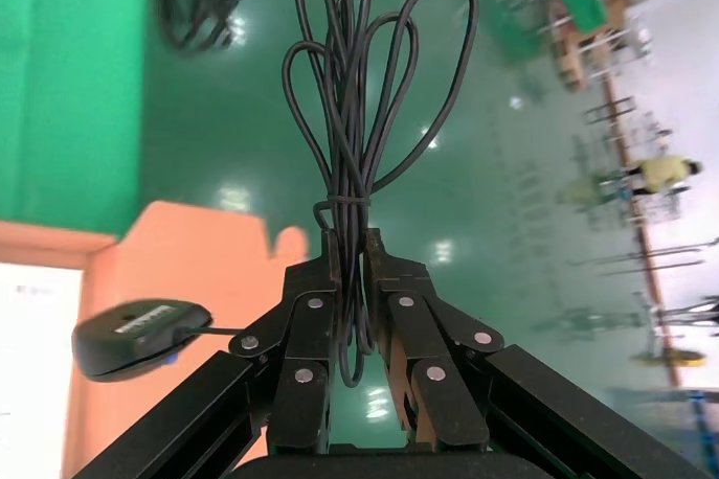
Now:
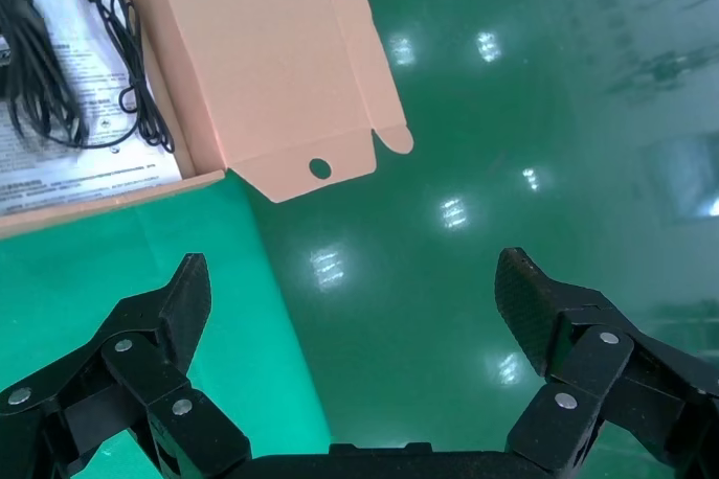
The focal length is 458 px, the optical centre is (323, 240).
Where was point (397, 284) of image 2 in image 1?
out of view
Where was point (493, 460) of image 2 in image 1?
on the gripper
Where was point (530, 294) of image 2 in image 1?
on the gripper
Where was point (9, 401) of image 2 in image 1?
on the gripper
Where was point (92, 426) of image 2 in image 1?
on the gripper
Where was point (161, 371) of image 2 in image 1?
on the gripper
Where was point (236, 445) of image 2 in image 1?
on the gripper
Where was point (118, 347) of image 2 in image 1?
on the gripper
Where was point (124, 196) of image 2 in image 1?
out of view
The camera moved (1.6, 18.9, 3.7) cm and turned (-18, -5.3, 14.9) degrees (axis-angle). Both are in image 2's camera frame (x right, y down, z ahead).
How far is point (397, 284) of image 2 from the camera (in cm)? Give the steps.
In image 1: out of view, so can't triangulate
Depth ≈ 61.3 cm
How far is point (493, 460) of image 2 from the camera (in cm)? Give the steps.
In image 1: it moves with the camera, so can't triangulate
Depth ≈ 6.8 cm
